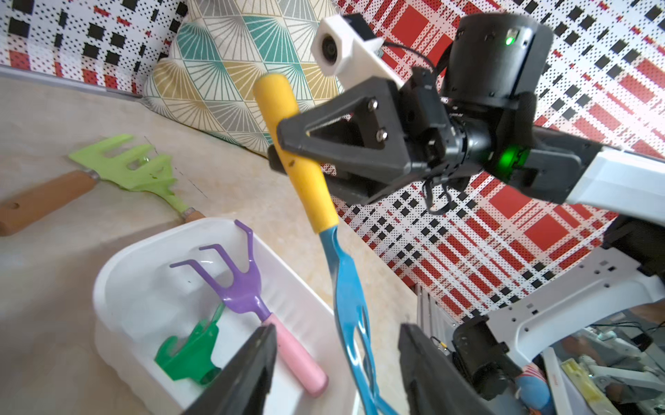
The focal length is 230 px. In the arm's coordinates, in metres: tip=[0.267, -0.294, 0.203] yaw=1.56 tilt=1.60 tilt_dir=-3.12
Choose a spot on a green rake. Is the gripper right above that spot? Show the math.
Green rake: pixel (191, 352)
Going straight down, the gripper lands: below the image
Gap right in the image ≈ -0.036 m
Gap up in the image ≈ 0.075 m
Image right, in the arm's axes = (cos(yaw), sin(yaw)) = (cos(1.56), sin(1.56)) = (0.011, 1.000)
Image up, in the arm's axes = (-sin(yaw), cos(yaw)) = (-1.000, 0.011)
Move = gap right × image right + gap up × image up = -0.036 × (0.011, 1.000) + 0.075 × (-1.000, 0.011) = (-0.075, -0.035) m
New position = tip + move = (0.267, -0.294) + (-0.075, -0.035) = (0.192, -0.329) m
Length of the move = √((-0.075)² + (-0.035)²) = 0.083 m
Lined up (within 0.02 m)? 0.083 ≥ 0.02, so no
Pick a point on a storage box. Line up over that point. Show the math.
Storage box: pixel (118, 265)
Going straight down, the gripper lands: below the image
Gap right in the image ≈ -0.118 m
Gap up in the image ≈ 0.080 m
Image right, in the arm's axes = (cos(yaw), sin(yaw)) = (cos(1.56), sin(1.56)) = (0.011, 1.000)
Image up, in the arm's axes = (-sin(yaw), cos(yaw)) = (-1.000, 0.011)
Move = gap right × image right + gap up × image up = -0.118 × (0.011, 1.000) + 0.080 × (-1.000, 0.011) = (-0.081, -0.117) m
New position = tip + move = (0.267, -0.294) + (-0.081, -0.117) = (0.186, -0.411) m
Length of the move = √((-0.081)² + (-0.117)²) = 0.142 m
Lined up before moving (within 0.02 m)? 0.142 ≥ 0.02, so no
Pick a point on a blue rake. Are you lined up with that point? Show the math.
Blue rake: pixel (306, 169)
Going straight down, the gripper lands: below the image
Gap right in the image ≈ -0.041 m
Gap up in the image ≈ 0.072 m
Image right, in the arm's axes = (cos(yaw), sin(yaw)) = (cos(1.56), sin(1.56)) = (0.011, 1.000)
Image up, in the arm's axes = (-sin(yaw), cos(yaw)) = (-1.000, 0.011)
Move = gap right × image right + gap up × image up = -0.041 × (0.011, 1.000) + 0.072 × (-1.000, 0.011) = (-0.072, -0.040) m
New position = tip + move = (0.267, -0.294) + (-0.072, -0.040) = (0.195, -0.334) m
Length of the move = √((-0.072)² + (-0.040)²) = 0.082 m
Lined up (within 0.02 m)? 0.082 ≥ 0.02, so no
